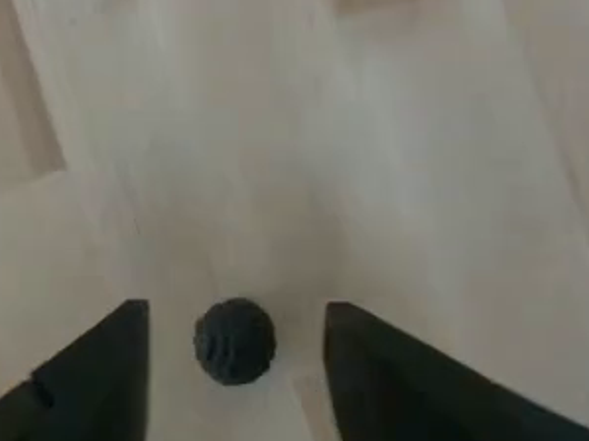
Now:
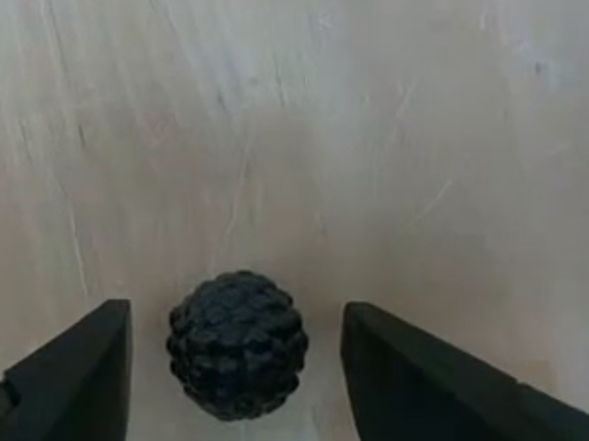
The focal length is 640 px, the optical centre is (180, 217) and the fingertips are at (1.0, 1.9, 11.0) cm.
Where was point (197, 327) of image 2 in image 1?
[209, 330]
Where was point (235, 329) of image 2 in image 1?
[232, 329]
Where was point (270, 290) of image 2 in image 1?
[252, 306]
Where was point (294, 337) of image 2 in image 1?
[266, 331]
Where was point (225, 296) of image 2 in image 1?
[225, 311]
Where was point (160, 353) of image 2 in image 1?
[188, 346]
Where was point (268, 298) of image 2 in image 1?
[251, 310]
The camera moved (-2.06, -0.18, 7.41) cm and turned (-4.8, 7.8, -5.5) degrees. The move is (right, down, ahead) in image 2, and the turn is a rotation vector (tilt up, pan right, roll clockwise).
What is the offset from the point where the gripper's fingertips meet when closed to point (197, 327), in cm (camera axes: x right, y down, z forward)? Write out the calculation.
Match in image 1: (209, 330)
Lens distortion: small
Corrected for the turn = (209, 330) rotated by (4.8, -7.8, 5.5) degrees = (114, 274)
Parallax in x = 114 − 197 = -83 px
Pixels from centre = 114 − 180 = -66 px
Depth = (focal length × move right − pixels from centre × move ahead) / parallax = (640 × (-2.06) − (-66) × 7.41) / (-83) = (-1318.4 − (-489.06)) / (-83) = -829.34 / (-83) = 10.0 cm
Right of the camera = (x − centre x) × depth / focal length = (197 − 180) × 10.0 / 640 = 0.3 cm
Down from the camera = (y − centre y) × depth / focal length = (327 − 217) × 10.0 / 640 = 1.7 cm
From the fingertips = (right, down, depth) − fingertips = (0.3, 1.7, 10.0) − (1.0, 1.9, 11.0) = (-0.7, -0.2, -1.0) cm
Between the fingers? yes
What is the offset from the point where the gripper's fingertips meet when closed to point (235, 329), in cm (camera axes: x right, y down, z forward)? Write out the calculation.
Match in image 1: (232, 329)
Lens distortion: small
Corrected for the turn = (232, 329) rotated by (4.8, -7.8, 5.5) degrees = (136, 275)
Parallax in x = 136 − 235 = -99 px
Pixels from centre = 136 − 180 = -44 px
Depth = (focal length × move right − pixels from centre × move ahead) / parallax = (640 × (-2.06) − (-44) × 7.41) / (-99) = (-1318.4 − (-326.04)) / (-99) = -992.36 / (-99) = 10.0 cm
Right of the camera = (x − centre x) × depth / focal length = (235 − 180) × 10.0 / 640 = 0.9 cm
Down from the camera = (y − centre y) × depth / focal length = (329 − 217) × 10.0 / 640 = 1.8 cm
From the fingertips = (right, down, depth) − fingertips = (0.9, 1.8, 10.0) − (1.0, 1.9, 11.0) = (-0.1, -0.1, -1.0) cm
Between the fingers? yes
